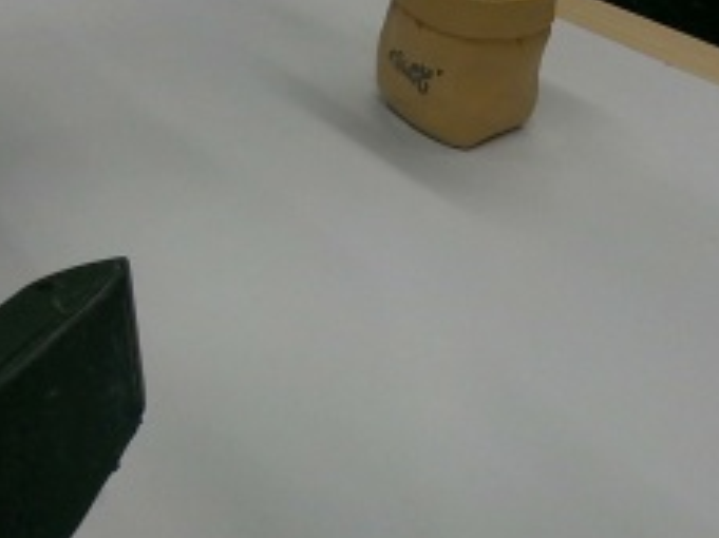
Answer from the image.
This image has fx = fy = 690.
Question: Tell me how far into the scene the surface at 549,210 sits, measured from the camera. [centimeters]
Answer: 30.0 cm.

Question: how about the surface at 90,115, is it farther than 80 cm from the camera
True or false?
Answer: False.

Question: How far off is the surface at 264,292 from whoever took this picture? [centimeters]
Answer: 26.1 cm.

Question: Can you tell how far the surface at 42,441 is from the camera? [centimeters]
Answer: 7.0 cm.

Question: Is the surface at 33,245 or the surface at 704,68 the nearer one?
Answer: The surface at 33,245.

